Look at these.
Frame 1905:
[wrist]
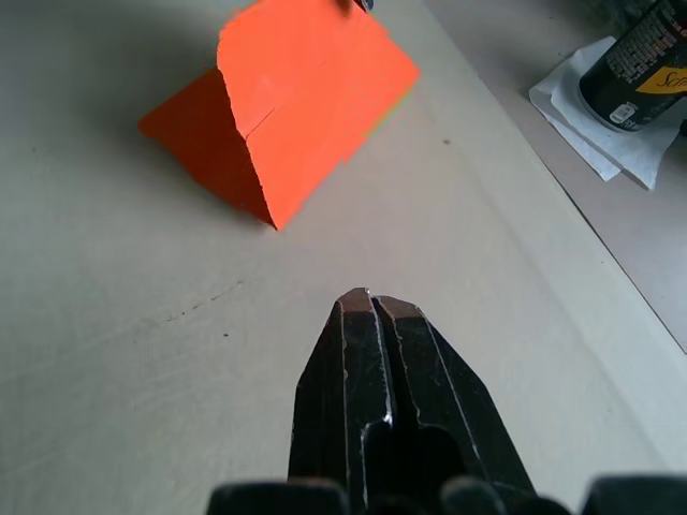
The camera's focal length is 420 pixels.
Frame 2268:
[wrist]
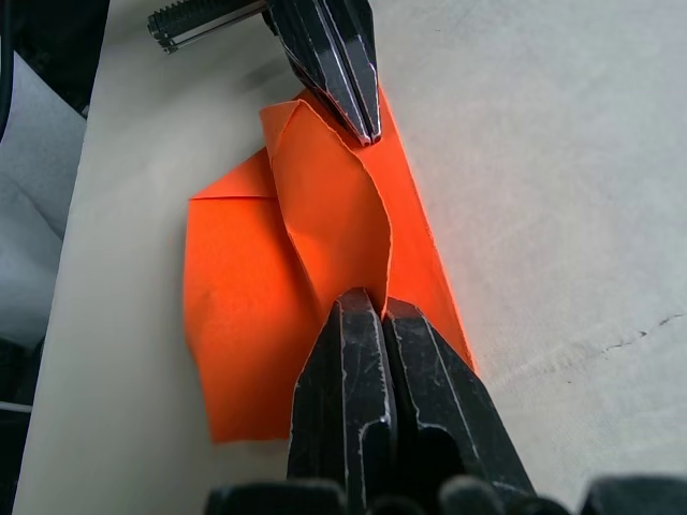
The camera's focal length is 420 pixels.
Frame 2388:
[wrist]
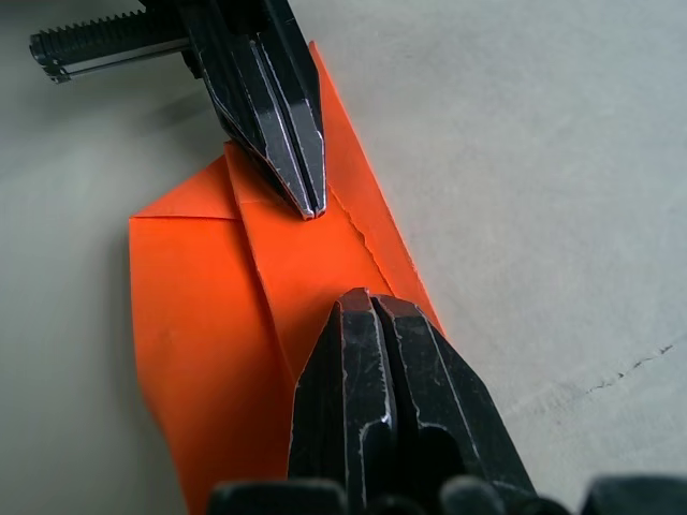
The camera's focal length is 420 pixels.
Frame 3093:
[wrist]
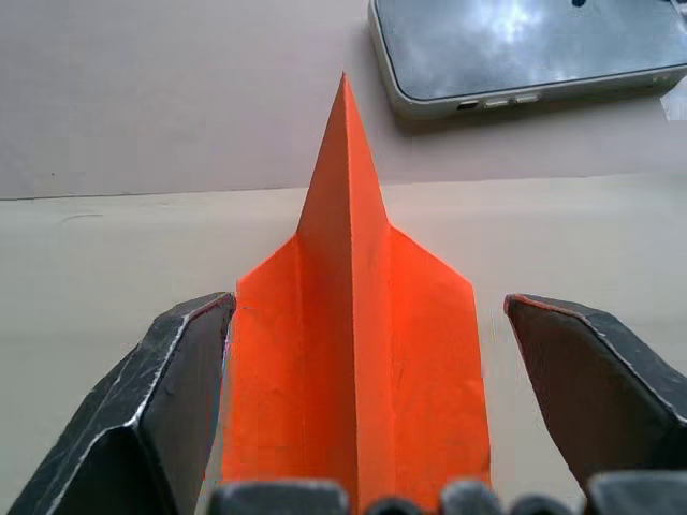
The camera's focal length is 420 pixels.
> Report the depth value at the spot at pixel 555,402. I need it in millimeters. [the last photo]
84 mm
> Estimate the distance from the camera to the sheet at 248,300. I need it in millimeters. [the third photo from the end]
118 mm
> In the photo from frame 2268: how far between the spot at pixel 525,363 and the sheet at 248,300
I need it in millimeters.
73 mm
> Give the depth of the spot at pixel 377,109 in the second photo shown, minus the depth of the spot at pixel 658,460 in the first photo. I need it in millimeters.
-57 mm
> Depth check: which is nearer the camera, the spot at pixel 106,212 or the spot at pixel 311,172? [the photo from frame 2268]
the spot at pixel 311,172
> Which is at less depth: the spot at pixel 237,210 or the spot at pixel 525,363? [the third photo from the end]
the spot at pixel 525,363
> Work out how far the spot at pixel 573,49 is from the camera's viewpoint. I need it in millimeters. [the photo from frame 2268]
131 mm
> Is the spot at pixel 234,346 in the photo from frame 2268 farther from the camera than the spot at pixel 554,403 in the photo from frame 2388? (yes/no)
yes
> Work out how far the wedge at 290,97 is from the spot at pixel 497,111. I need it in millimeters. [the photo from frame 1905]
163 mm
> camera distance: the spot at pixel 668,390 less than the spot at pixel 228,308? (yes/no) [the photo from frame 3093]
yes
